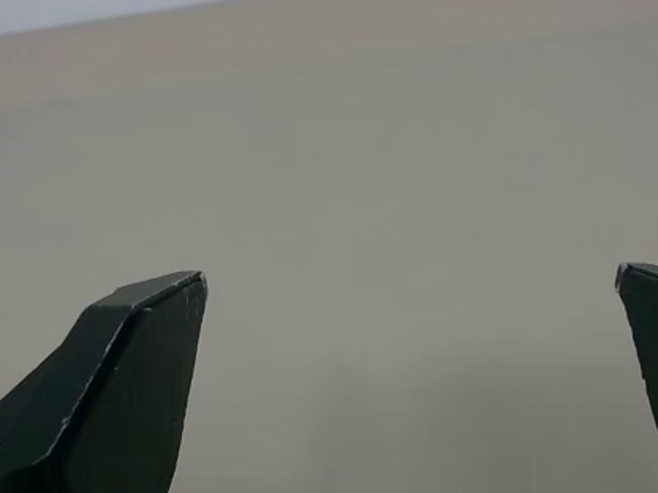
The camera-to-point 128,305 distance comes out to 77 mm.
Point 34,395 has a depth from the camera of 64 mm.
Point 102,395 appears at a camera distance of 66 mm.
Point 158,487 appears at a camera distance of 81 mm.
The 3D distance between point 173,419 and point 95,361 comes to 23 mm.
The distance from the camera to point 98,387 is 66 mm.
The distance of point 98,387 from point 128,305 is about 14 mm.
